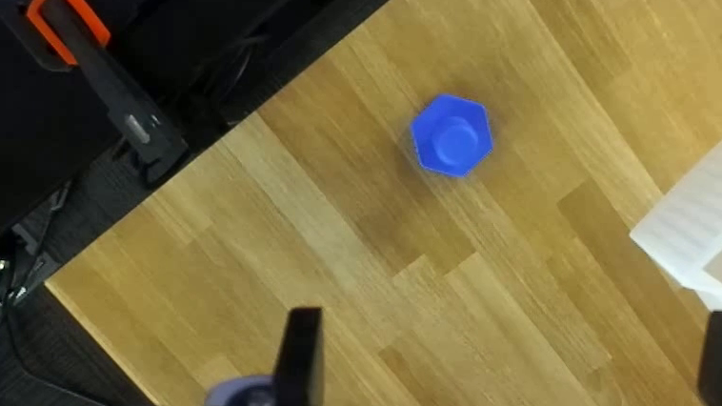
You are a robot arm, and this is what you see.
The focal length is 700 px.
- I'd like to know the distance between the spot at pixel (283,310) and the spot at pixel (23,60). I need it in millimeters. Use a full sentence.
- Going straight from the spot at pixel (283,310) to the spot at pixel (23,60) covers 216 millimetres.
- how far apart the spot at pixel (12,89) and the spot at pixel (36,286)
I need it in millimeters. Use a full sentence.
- The 3D distance between the spot at pixel (12,89) and the spot at pixel (36,286) comes to 960 millimetres.
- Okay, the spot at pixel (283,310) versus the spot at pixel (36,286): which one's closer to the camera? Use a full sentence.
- Between the spot at pixel (283,310) and the spot at pixel (36,286), the one more in the foreground is the spot at pixel (283,310).
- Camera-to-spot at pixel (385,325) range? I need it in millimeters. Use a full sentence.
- The spot at pixel (385,325) sits 458 millimetres from the camera.
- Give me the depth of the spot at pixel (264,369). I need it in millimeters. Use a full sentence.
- The distance between the lens and the spot at pixel (264,369) is 472 millimetres.
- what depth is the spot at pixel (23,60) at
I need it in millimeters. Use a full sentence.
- The z-distance from the camera to the spot at pixel (23,60) is 425 millimetres.
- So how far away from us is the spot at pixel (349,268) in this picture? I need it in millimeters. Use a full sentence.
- Looking through the camera, the spot at pixel (349,268) is about 451 millimetres away.
